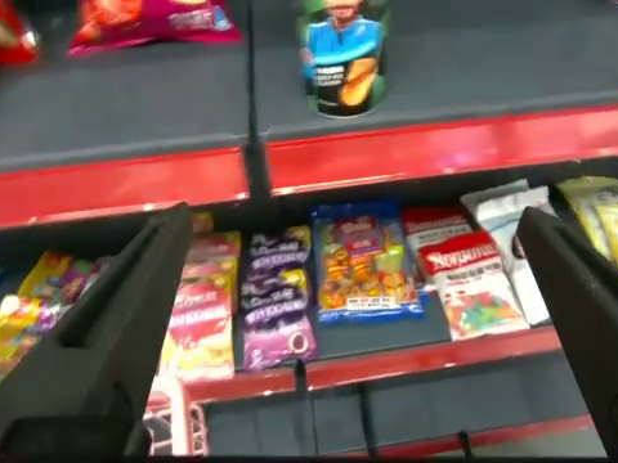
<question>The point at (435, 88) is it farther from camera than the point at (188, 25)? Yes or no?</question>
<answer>no</answer>
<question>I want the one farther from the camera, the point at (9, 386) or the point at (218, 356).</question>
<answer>the point at (218, 356)</answer>
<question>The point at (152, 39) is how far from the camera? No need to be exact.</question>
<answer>42 cm</answer>
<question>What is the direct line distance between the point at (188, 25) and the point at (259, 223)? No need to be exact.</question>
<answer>41 cm</answer>
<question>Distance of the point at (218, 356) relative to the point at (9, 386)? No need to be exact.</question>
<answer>57 cm</answer>
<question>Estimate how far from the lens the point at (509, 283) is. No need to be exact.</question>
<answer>66 cm</answer>
